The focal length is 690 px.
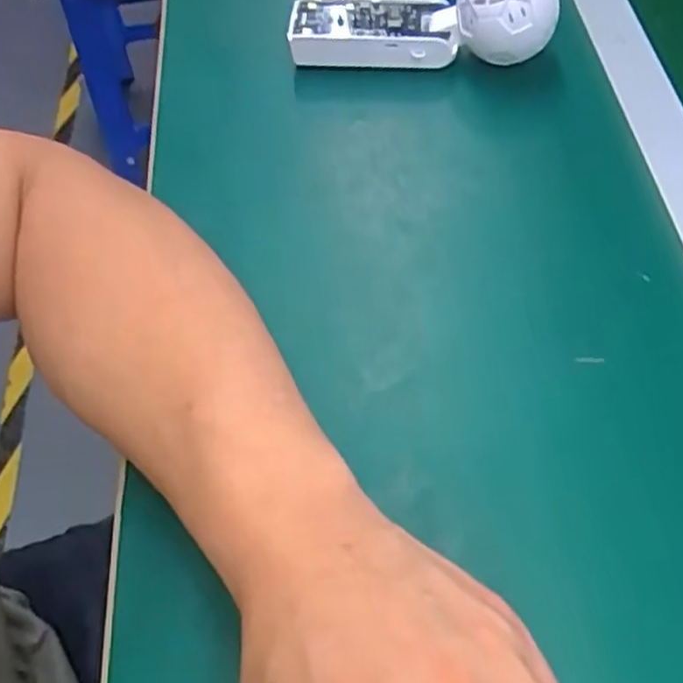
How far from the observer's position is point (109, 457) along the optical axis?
1141mm

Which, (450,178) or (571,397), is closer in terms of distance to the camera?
(571,397)

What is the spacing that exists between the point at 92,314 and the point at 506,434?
191 mm

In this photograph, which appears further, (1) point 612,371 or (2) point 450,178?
(2) point 450,178

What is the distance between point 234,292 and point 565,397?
16.5 centimetres

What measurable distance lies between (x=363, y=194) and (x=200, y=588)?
23.5 cm

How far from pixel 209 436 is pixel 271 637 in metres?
0.07

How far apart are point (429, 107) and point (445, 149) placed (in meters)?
0.04

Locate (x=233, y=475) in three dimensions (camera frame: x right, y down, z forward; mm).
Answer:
(-37, 46, 251)

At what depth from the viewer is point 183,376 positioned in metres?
0.27

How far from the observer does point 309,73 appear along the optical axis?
45.5cm

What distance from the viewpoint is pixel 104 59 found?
1294 mm

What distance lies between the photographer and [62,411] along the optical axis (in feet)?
3.77

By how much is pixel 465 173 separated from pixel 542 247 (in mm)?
70

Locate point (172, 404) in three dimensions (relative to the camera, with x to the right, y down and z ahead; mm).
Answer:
(-62, 23, 269)

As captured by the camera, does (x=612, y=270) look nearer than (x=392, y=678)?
No

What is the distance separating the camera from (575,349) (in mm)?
339

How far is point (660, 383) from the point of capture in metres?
0.33

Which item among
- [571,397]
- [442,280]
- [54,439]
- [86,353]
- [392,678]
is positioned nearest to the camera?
[392,678]

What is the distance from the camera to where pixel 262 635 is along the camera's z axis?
8.93 inches

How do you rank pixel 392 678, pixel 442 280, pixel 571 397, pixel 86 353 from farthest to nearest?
pixel 442 280 → pixel 571 397 → pixel 86 353 → pixel 392 678

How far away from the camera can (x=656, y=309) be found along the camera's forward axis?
0.34 m

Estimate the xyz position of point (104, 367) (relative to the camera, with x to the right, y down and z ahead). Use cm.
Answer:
(-9.4, 0.9, 29.0)
